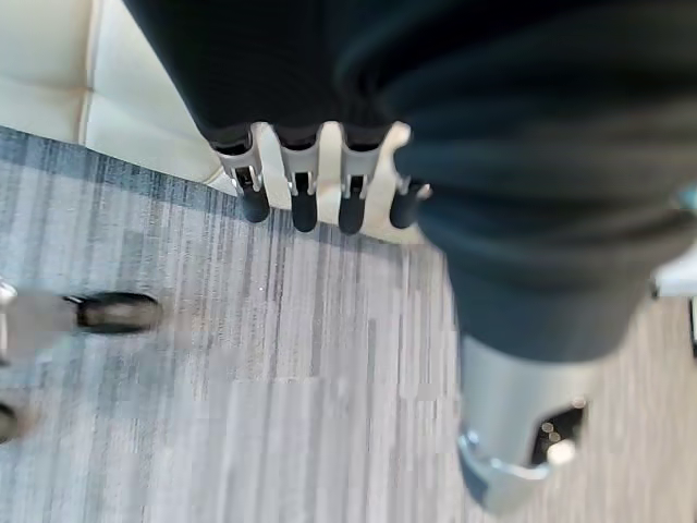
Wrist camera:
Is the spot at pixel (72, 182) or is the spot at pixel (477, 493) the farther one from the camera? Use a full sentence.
Of the spot at pixel (72, 182) and the spot at pixel (477, 493), the one sitting further away is the spot at pixel (72, 182).

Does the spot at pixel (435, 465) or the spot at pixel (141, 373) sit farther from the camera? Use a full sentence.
Between the spot at pixel (435, 465) and the spot at pixel (141, 373), the greater distance from the camera belongs to the spot at pixel (435, 465).

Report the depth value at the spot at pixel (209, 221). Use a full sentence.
Relative to the camera, the spot at pixel (209, 221) sits at a depth of 64.9cm.

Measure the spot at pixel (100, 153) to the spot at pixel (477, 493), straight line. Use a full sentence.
The 3D distance between the spot at pixel (100, 153) and the spot at pixel (477, 493) comes to 67.9cm.

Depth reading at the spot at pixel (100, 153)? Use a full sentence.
Seen from the camera, the spot at pixel (100, 153) lies at a depth of 53.9cm.

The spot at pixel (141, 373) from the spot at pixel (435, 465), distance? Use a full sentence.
distance from the spot at pixel (141, 373) to the spot at pixel (435, 465) is roughly 92.6cm

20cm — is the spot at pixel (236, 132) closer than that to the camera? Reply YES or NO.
YES.

